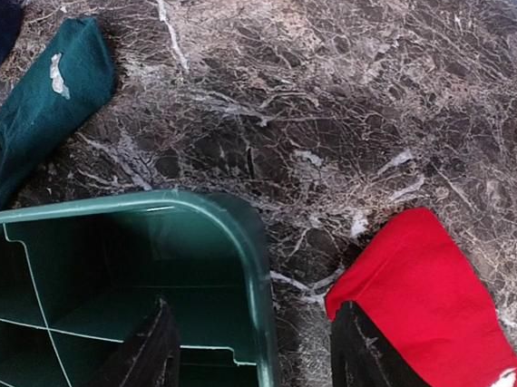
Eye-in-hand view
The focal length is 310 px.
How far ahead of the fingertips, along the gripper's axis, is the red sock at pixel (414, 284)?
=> Roughly 0.055 metres ahead of the tips.
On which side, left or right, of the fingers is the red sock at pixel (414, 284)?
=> Right, I think.
